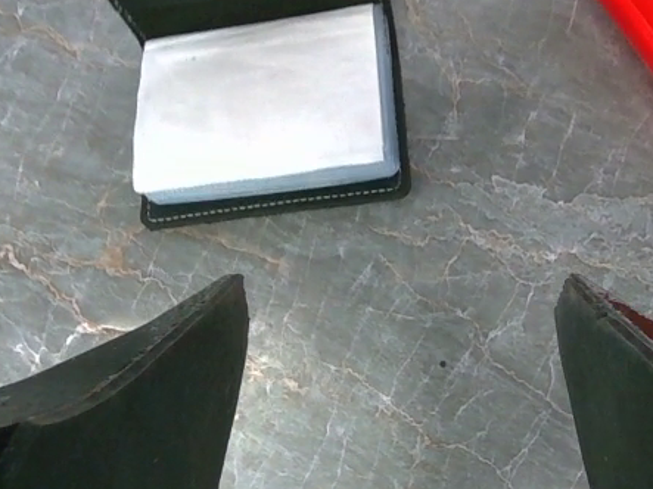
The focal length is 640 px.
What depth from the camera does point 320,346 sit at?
235mm

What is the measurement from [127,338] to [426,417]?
5.43 inches

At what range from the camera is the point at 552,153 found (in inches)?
8.99

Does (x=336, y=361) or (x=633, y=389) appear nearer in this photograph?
(x=633, y=389)

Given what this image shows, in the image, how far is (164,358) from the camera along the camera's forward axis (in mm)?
102

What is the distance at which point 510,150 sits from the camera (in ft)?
0.76

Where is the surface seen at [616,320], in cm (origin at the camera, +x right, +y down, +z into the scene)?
(5.1, 1.3, 10.7)

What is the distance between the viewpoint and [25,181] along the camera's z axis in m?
0.28

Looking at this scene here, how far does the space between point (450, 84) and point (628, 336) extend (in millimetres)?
163

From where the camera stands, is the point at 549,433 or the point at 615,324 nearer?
the point at 615,324

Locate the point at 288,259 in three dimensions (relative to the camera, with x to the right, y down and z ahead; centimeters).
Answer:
(-1.3, 0.6, 24.4)

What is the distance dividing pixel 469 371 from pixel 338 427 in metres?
0.05

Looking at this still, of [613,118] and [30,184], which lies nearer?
[613,118]

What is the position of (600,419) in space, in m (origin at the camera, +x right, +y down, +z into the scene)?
(0.050, 0.032, 0.112)

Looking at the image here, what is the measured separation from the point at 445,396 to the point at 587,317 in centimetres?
10.9

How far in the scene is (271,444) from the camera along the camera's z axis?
23.2 centimetres

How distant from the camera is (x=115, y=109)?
10.80 inches

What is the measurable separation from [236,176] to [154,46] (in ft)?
0.22

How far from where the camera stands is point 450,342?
224 mm

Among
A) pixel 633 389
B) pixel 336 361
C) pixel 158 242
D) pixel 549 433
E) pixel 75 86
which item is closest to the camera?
pixel 633 389

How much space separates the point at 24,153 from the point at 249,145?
10.6 cm

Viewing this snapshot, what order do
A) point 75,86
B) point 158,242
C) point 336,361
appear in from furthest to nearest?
point 75,86, point 158,242, point 336,361

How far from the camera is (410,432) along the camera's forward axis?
222 mm
